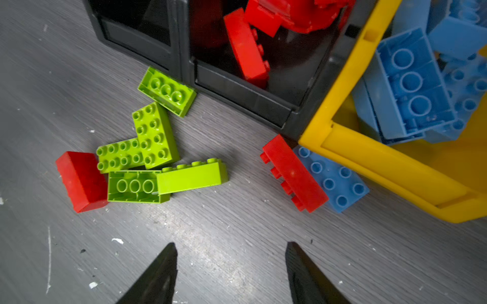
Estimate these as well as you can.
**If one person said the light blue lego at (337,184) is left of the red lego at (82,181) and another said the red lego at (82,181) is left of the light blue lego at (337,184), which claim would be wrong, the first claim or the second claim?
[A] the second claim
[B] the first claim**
B

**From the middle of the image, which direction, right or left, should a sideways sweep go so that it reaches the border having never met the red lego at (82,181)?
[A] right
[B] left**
A

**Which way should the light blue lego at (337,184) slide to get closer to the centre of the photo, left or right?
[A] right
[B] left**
B

